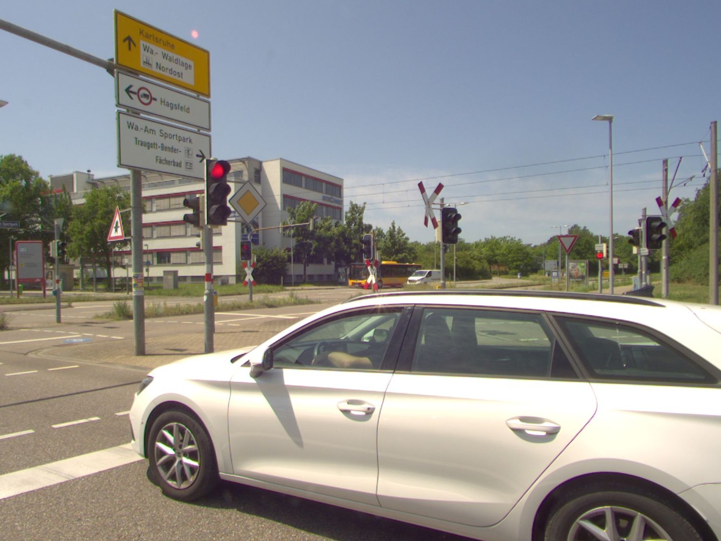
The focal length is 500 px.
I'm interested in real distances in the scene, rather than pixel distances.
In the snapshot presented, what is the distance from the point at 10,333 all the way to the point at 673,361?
16.4 metres

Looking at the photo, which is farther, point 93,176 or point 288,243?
point 93,176

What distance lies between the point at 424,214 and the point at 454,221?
116 cm

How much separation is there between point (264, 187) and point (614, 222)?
48557 mm

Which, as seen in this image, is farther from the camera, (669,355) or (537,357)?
(537,357)

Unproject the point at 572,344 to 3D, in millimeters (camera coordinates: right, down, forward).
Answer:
(1029, 348, 2546)

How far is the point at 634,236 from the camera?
16964mm

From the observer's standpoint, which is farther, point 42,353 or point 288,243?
point 288,243

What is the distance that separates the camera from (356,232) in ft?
215

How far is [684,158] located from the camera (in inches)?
1027

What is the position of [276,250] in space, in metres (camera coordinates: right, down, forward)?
(-9.51, -2.15, 55.47)

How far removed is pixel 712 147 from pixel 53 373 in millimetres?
23260

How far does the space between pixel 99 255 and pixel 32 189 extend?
65.2 feet

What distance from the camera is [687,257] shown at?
42.7m

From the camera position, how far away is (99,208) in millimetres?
46161

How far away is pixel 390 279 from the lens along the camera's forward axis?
58.0 meters

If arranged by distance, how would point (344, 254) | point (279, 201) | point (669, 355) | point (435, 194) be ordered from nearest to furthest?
1. point (669, 355)
2. point (435, 194)
3. point (279, 201)
4. point (344, 254)

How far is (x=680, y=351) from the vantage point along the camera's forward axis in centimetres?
241

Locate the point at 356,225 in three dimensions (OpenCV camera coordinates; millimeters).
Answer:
(-625, -5749, 66770)

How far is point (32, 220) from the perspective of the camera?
5709 centimetres

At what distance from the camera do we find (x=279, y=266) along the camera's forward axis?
54613 mm

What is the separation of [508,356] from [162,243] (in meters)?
60.8

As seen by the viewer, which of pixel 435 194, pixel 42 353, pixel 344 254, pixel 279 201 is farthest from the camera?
pixel 344 254
